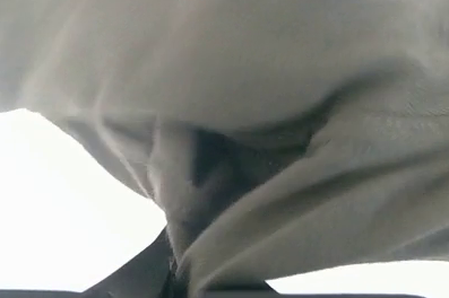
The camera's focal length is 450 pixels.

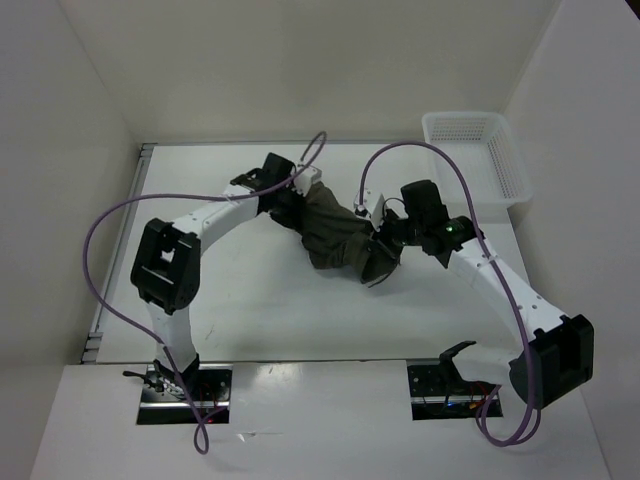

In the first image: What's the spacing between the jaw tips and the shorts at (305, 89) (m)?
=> 0.058
